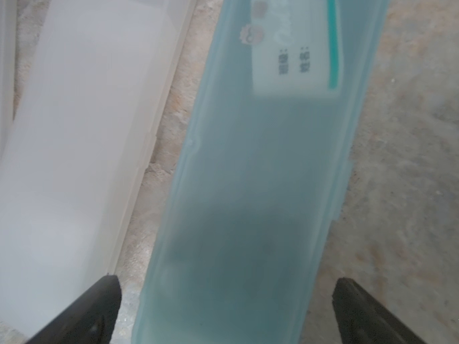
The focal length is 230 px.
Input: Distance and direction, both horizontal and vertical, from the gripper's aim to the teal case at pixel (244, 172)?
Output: 1 centimeter right, then 3 centimeters up
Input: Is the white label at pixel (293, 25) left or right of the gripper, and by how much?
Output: 3 centimeters right
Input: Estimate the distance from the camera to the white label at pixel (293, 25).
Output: 11 centimeters
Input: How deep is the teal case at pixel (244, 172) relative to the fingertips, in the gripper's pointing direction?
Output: 3 centimeters
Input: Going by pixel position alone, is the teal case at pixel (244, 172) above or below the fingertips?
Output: Above
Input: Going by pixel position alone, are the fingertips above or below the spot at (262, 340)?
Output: Above
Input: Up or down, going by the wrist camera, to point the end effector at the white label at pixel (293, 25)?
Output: Up
